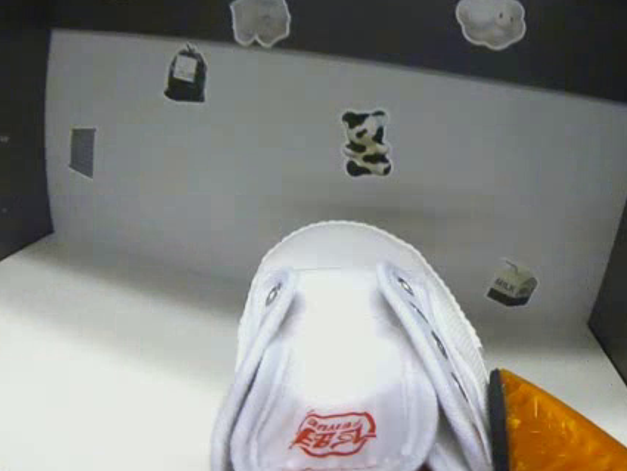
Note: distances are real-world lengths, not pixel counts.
The distance separating pixel <143, 324> and pixel <300, 198> is roughly 169 millimeters.
Between pixel <576, 101> and pixel <521, 262>, the lens is nearest to pixel <576, 101>.
The distance between the camera and pixel <300, 198> comes out to 366 millimeters.
The camera sees pixel <511, 297> at a depth of 365 millimeters.
